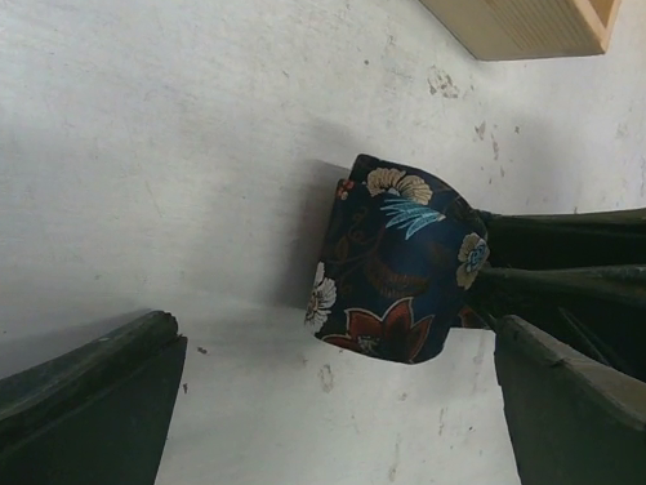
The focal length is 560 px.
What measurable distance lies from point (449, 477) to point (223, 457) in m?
0.151

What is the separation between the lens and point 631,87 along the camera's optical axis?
363 mm

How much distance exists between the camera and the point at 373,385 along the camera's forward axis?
8.82 inches

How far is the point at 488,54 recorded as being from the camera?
0.748ft

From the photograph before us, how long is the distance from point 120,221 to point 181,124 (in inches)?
1.17

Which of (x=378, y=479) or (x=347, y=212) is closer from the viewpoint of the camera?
(x=347, y=212)

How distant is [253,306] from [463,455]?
174 mm

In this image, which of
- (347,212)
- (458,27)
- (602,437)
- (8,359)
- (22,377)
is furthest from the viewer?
(458,27)

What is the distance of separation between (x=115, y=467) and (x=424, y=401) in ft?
0.557

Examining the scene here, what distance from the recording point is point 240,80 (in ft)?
0.525

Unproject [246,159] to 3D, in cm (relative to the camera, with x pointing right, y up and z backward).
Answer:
(-2.2, 2.4, -16.6)

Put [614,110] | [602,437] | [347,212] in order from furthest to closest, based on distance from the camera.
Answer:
[614,110]
[347,212]
[602,437]

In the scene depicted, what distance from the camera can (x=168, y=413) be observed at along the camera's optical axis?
0.140 m

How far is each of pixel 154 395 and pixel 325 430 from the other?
3.76 inches

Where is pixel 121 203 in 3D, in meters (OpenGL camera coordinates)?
(-0.050, 0.010, -0.142)

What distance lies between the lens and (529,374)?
0.116 meters

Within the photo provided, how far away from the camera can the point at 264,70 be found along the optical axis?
0.542 ft

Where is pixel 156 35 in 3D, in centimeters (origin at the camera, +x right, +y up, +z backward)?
(-4.1, 5.1, -14.2)

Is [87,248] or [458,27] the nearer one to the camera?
[87,248]

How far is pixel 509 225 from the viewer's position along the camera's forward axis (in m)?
0.247

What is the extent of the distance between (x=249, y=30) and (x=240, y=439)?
0.125 meters

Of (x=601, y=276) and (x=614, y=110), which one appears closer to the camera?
(x=601, y=276)

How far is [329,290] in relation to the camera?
0.160m
